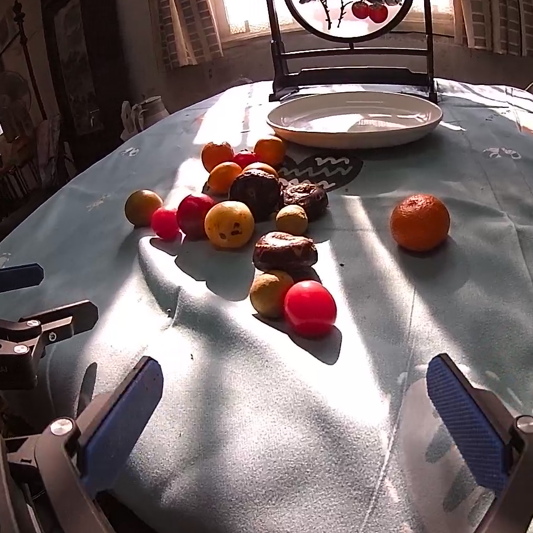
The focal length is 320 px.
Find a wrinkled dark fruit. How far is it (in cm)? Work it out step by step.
Location: (287, 252)
Edge pixels: (253, 250), (316, 253)
Size in pixels = sqrt((316 - 253)^2 + (253 - 250)^2) = 63 px
Real size ≈ 4.0 cm
Depth = focal length * real size / size in pixels = 320 * 4.0 / 63 = 20.3 cm
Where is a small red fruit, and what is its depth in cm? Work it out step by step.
Location: (191, 210)
Edge pixels: (187, 236), (199, 193)
Size in pixels = sqrt((199 - 187)^2 + (236 - 193)^2) = 45 px
Real size ≈ 3.9 cm
Depth = focal length * real size / size in pixels = 320 * 3.9 / 45 = 27.7 cm
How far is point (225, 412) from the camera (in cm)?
13.8
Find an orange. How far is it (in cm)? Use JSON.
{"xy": [420, 222], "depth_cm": 20.9}
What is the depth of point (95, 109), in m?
1.400
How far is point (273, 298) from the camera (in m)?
0.188
